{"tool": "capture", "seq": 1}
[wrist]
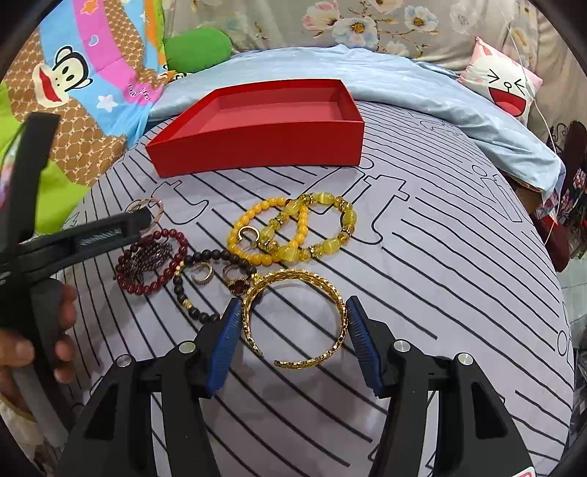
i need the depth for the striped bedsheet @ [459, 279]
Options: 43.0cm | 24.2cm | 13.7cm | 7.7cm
13.7cm
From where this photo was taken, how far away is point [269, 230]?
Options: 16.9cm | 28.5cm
16.9cm
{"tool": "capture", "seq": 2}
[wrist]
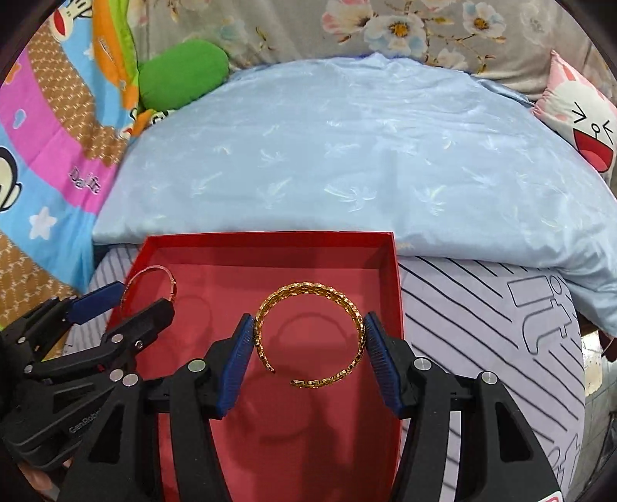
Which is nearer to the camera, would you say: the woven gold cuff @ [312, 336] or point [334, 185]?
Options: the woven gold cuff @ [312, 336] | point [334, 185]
the woven gold cuff @ [312, 336]
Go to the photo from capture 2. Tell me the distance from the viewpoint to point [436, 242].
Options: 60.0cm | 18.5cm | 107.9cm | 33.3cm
18.5cm
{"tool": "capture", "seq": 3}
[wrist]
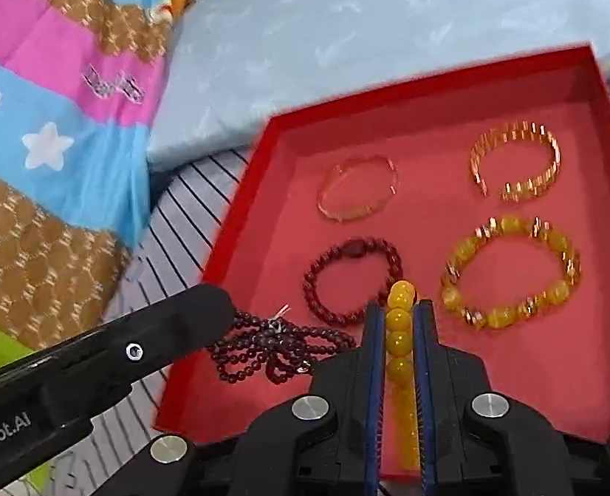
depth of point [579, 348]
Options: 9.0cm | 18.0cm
18.0cm
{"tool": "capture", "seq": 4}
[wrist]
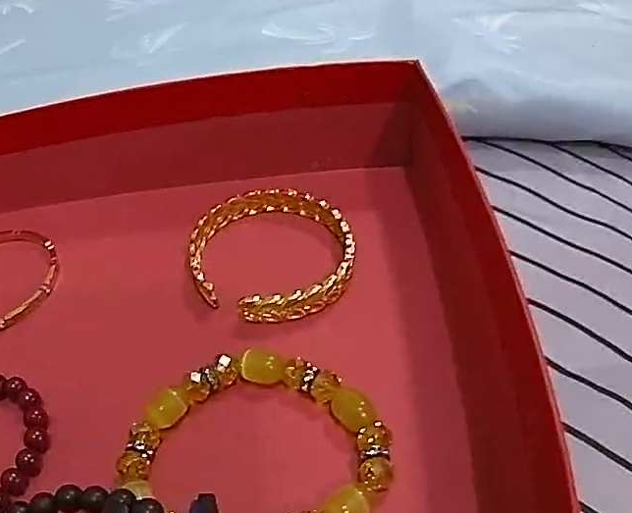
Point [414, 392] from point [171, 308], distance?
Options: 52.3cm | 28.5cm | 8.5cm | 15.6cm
8.5cm
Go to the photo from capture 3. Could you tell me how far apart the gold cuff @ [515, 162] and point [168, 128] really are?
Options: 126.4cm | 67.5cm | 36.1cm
36.1cm
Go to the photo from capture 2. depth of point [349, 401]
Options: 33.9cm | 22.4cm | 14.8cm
14.8cm
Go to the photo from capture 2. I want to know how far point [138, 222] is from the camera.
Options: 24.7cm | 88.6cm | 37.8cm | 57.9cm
24.7cm
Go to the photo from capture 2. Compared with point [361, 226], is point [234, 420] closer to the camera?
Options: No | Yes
Yes
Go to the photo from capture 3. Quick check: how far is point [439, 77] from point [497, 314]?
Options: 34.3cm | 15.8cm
15.8cm
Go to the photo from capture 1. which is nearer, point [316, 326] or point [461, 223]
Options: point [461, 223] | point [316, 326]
point [316, 326]
